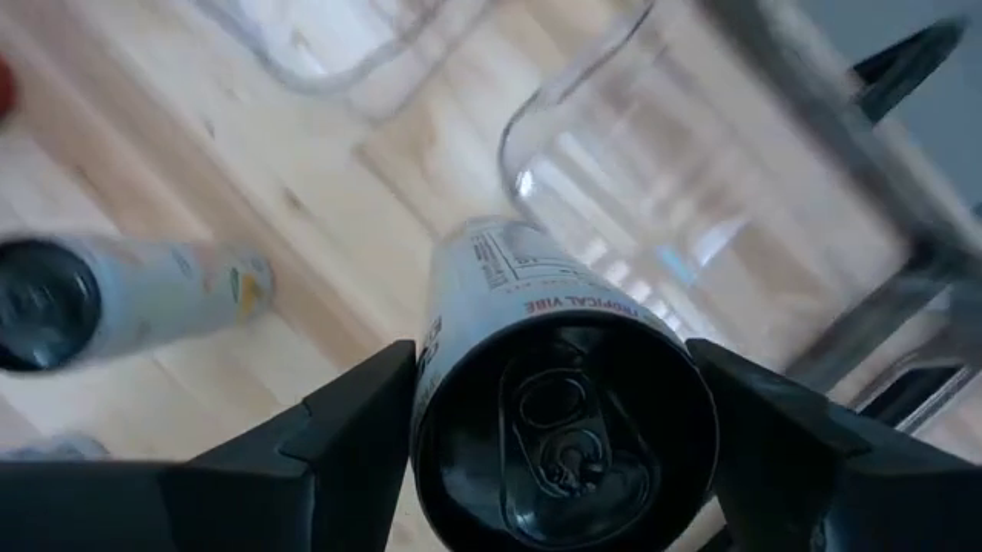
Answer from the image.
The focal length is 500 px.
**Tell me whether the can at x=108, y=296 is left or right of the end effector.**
Left

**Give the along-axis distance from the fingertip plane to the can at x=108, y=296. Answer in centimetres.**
8.1cm

